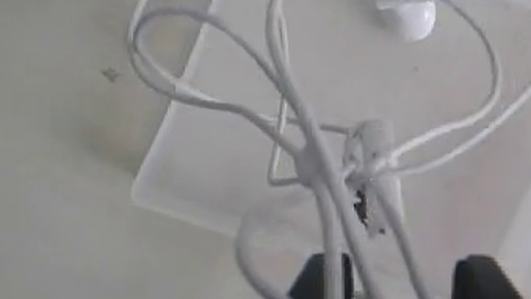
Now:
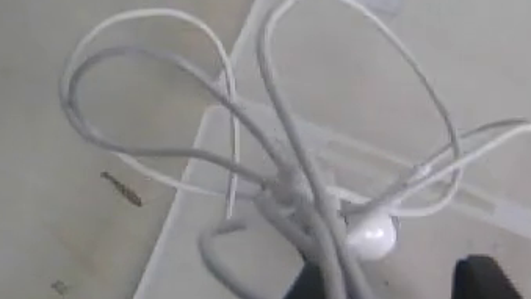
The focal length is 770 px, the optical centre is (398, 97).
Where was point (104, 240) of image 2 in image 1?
[149, 30]
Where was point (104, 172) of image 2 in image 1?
out of view
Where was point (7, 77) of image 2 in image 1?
out of view
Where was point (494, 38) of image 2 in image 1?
out of view
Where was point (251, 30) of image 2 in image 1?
out of view
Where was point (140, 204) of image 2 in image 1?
out of view
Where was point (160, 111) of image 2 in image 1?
out of view
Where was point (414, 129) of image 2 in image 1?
out of view
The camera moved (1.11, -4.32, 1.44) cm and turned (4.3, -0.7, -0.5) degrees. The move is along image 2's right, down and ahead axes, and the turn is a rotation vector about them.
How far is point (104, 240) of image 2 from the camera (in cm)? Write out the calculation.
Same point in image 1: (149, 30)
Lens distortion: small
Without the rotation = (149, 30) rotated by (-4.3, 0.7, 0.5) degrees = (161, 86)
Disparity in y = 86 - 240 = -154 px
Pixels from centre = 86 - 97 = -11 px
Depth = (focal length × move down - pixels from centre × move ahead) / disparity = (770 × (-4.32) - (-11) × 1.44) / (-154) = (-3326.4 - (-15.84)) / (-154) = -3310.56 / (-154) = 21.5 cm
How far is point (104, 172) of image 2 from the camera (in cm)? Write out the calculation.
Same point in image 1: out of view, so can't triangulate
Depth by eye ≈ 21.6 cm
